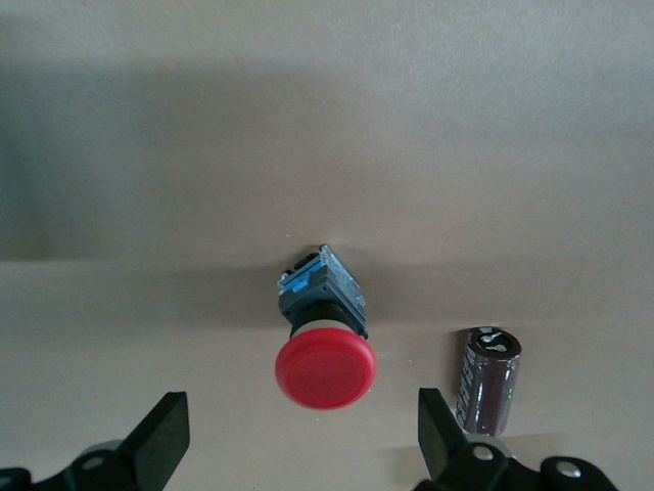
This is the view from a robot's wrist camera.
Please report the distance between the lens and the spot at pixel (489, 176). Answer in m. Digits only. 0.198
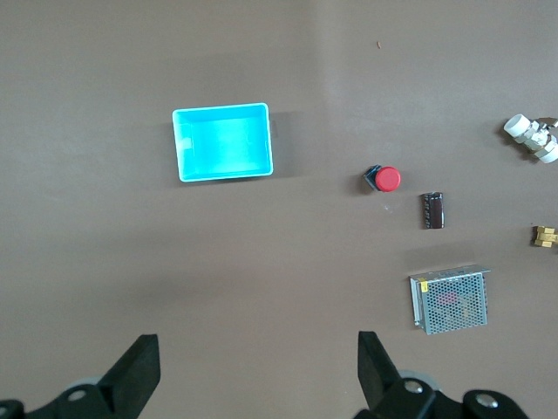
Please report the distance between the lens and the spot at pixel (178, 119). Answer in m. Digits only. 0.513
